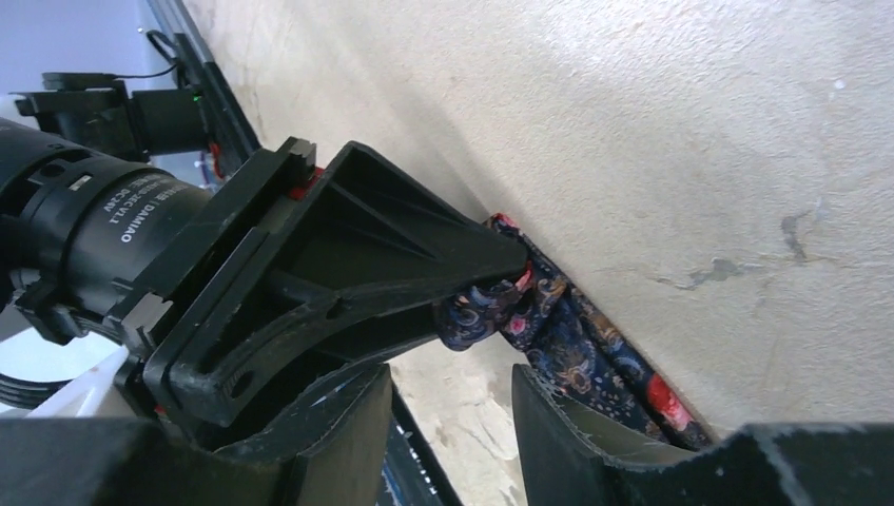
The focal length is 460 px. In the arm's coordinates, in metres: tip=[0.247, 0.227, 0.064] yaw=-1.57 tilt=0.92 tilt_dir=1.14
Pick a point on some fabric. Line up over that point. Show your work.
Fabric: pixel (538, 310)
Where the gripper would land: (546, 319)
Gap right in the image ≈ -0.004 m
Gap up in the image ≈ 0.003 m
Image right, in the arm's axes = (cos(yaw), sin(yaw)) = (cos(-1.57), sin(-1.57)) = (0.001, -1.000)
Image up, in the arm's axes = (-sin(yaw), cos(yaw)) = (1.000, 0.001)
Move = gap right × image right + gap up × image up = -0.004 × (0.001, -1.000) + 0.003 × (1.000, 0.001) = (0.003, 0.004) m
Goal = tip + move = (0.247, 0.227) + (0.003, 0.004) = (0.250, 0.231) m
Length of the move = √(0.003² + 0.004²) = 0.005 m
Lined up before moving (within 0.02 m)? 0.005 < 0.02, so yes
